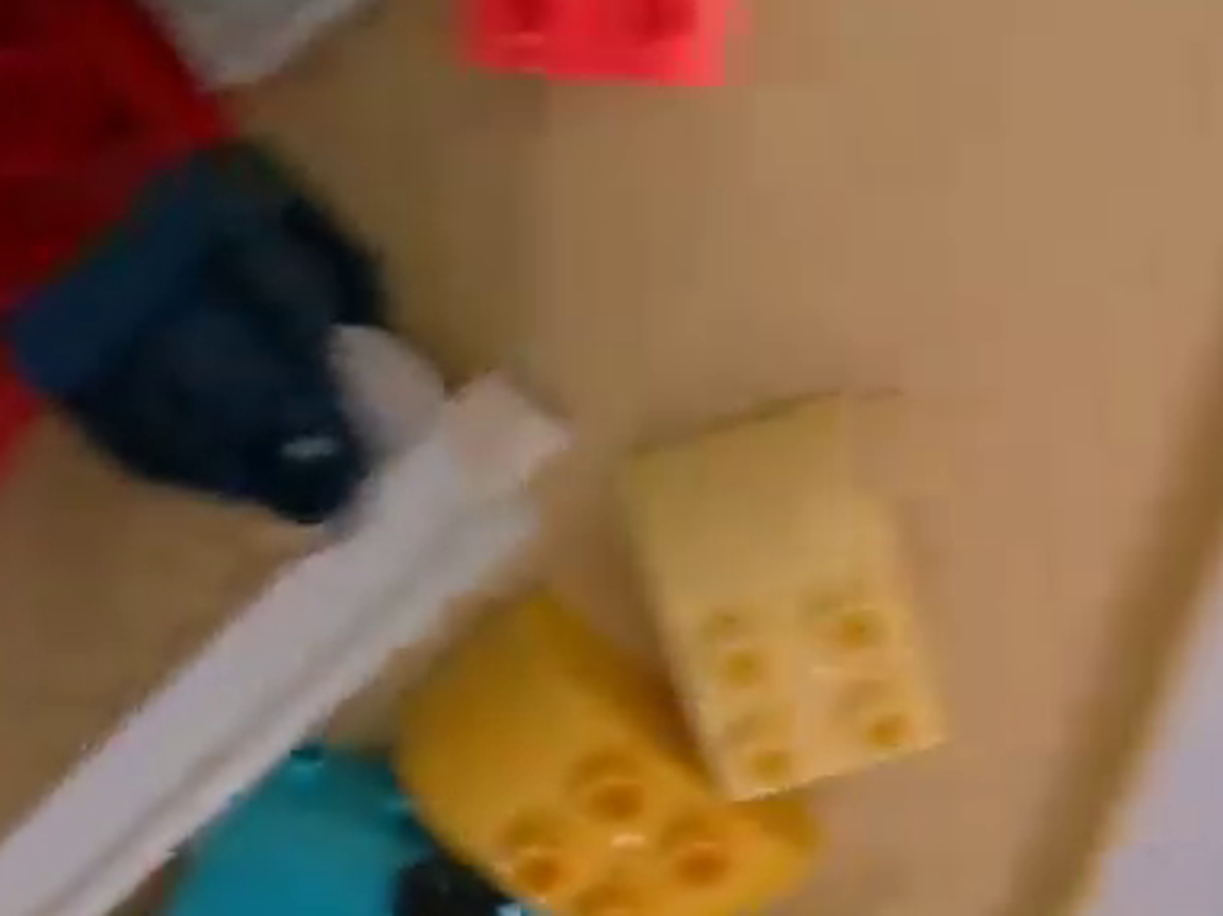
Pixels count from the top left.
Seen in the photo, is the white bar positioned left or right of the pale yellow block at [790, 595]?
left

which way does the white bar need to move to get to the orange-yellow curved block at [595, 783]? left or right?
right

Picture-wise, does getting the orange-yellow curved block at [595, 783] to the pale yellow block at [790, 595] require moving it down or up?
up

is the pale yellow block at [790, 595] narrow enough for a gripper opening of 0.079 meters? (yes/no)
yes

